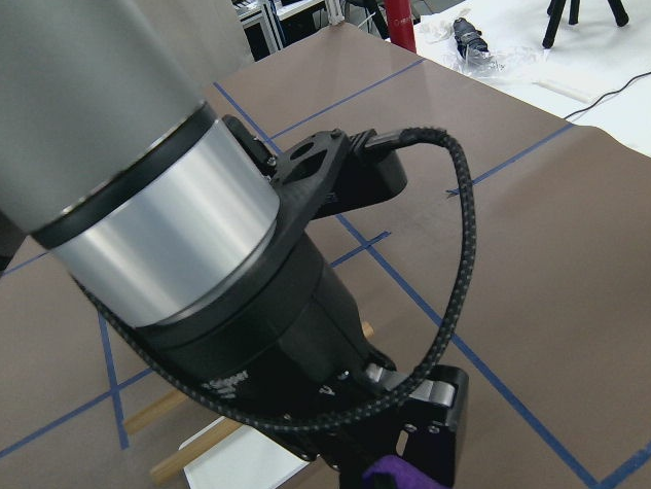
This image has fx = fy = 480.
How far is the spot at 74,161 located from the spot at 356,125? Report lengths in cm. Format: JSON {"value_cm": 84.8}
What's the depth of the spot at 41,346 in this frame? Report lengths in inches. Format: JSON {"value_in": 29.1}
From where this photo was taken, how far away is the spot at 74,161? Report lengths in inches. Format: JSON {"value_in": 5.5}
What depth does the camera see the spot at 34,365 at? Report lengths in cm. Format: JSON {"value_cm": 71.4}
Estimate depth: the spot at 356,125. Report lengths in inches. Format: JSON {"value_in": 37.3}
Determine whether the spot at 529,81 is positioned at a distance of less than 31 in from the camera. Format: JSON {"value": false}
